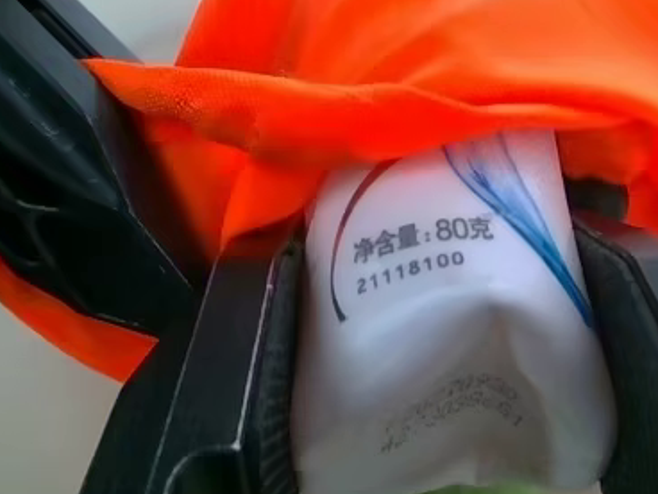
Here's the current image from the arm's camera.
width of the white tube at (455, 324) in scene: 3.2 centimetres
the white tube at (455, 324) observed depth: 7.0 centimetres
